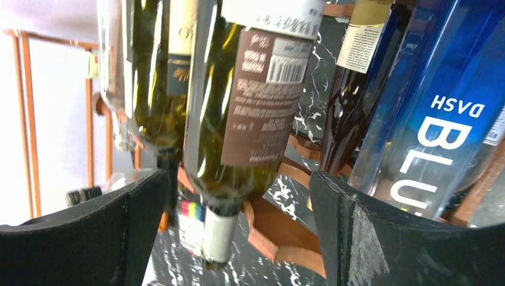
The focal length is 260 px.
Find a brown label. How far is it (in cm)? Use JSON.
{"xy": [272, 53], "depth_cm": 13.1}
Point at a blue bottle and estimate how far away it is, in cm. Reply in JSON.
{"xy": [442, 99], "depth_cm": 16.5}
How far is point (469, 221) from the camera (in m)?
0.313
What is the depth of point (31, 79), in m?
0.501
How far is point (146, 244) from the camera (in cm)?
11.8
